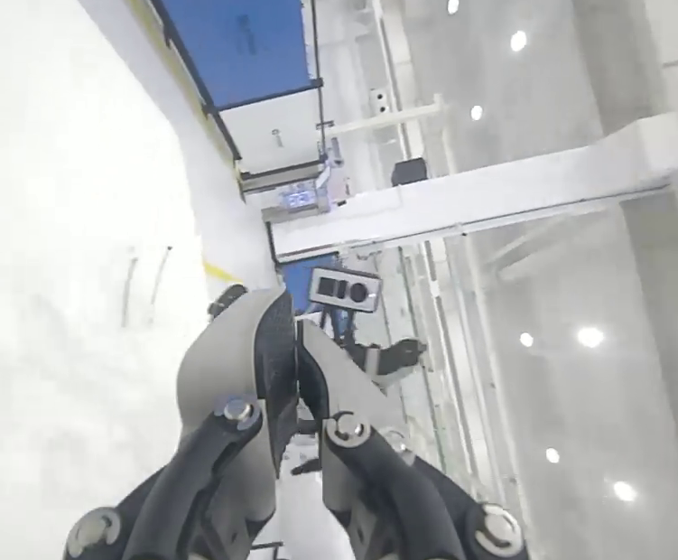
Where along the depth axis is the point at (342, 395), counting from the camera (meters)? 0.095 m.
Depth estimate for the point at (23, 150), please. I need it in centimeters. 29.9 cm.
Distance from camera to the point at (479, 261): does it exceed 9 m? No.
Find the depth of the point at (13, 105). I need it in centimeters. 29.5 cm.
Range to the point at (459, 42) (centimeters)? 440.6 cm.
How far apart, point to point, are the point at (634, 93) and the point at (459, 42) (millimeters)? 1809 mm.
